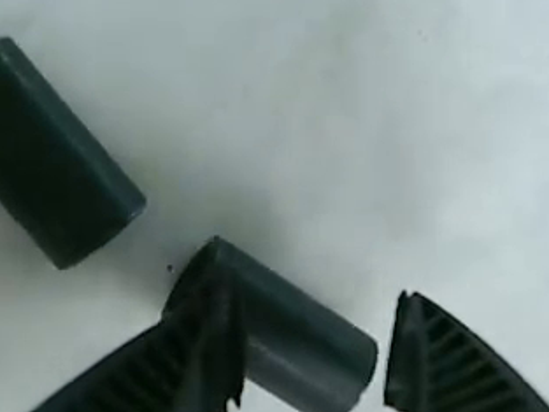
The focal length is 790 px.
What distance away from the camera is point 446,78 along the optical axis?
0.15 metres

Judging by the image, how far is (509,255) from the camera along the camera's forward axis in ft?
0.52

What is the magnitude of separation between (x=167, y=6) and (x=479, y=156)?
0.07 meters

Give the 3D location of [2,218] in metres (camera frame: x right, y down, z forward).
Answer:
(-0.045, 0.002, 0.132)

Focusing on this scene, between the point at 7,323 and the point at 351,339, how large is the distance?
58 millimetres

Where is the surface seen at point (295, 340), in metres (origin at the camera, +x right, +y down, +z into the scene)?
(0.004, 0.023, 0.134)

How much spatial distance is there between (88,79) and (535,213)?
90 millimetres

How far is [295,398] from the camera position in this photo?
13.7 centimetres

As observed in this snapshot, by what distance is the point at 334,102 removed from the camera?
146 mm

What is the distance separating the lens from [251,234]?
0.14 metres

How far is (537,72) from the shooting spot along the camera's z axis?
0.16m

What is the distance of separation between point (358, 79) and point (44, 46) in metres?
0.06

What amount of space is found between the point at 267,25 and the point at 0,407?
8.0 cm

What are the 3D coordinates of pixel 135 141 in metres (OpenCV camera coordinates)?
(-0.024, -0.011, 0.136)

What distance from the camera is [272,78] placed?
0.467 feet

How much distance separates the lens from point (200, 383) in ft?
0.39

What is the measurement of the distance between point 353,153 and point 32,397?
71 millimetres

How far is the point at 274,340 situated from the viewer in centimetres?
13.3
